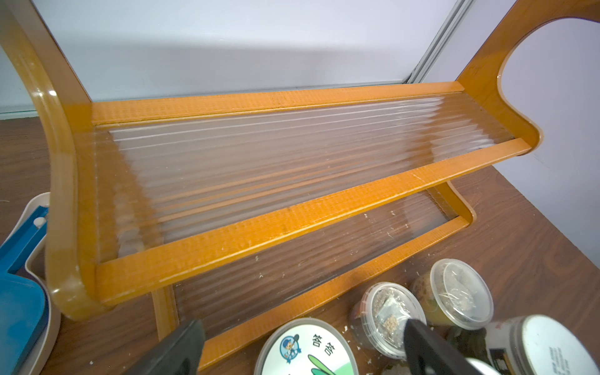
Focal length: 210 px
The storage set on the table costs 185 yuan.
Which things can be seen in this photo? Wooden rack, lidded jars, blue items in a white tray
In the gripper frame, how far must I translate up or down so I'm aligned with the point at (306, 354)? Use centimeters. Nudge it 9.2 cm down.
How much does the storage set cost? The storage set costs 185 yuan.
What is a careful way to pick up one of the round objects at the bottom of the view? Grip its sides gently and keep it upright
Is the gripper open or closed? The gripper is open.
